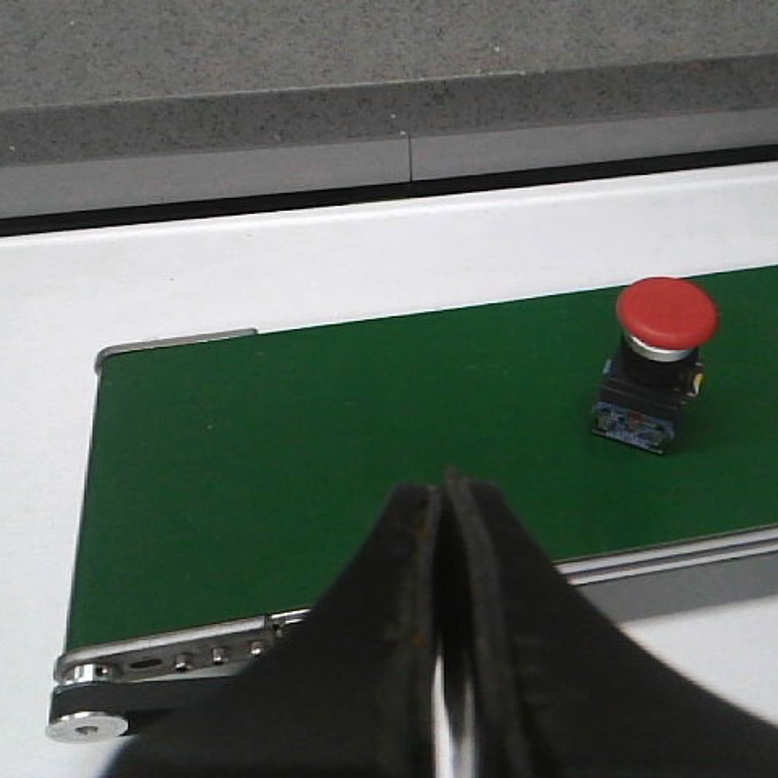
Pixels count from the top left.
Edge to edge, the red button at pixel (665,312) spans 0.037 m.
